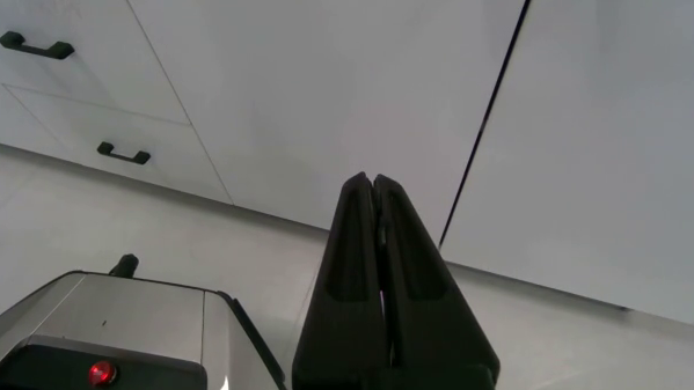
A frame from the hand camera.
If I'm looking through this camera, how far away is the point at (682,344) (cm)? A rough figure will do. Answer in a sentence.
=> The point at (682,344) is at a depth of 59 cm.
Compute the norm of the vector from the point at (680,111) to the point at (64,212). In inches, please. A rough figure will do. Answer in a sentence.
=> The 3D distance between the point at (680,111) and the point at (64,212) comes to 40 in.
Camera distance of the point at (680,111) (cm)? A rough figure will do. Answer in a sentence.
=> The estimated depth of the point at (680,111) from the camera is 28 cm.
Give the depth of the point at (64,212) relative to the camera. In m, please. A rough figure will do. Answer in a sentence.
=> The point at (64,212) sits 0.80 m from the camera.
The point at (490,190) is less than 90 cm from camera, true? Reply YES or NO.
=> YES
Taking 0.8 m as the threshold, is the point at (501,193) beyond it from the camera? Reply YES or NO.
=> NO
